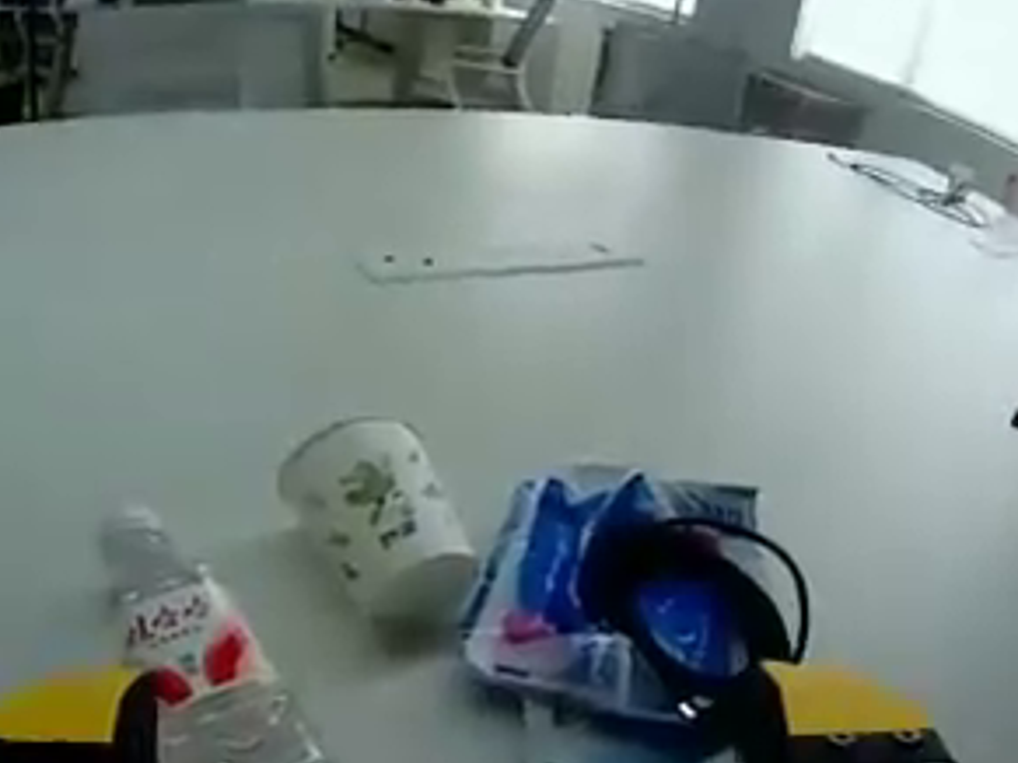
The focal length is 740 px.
Would the white paper cup go between two walls 4.7 inches apart? Write 1 for yes and 0 for no.
Answer: 1
Quick question, how long is the white paper cup (inches)? Reply in plain English.
Answer: 3.7 inches or so.
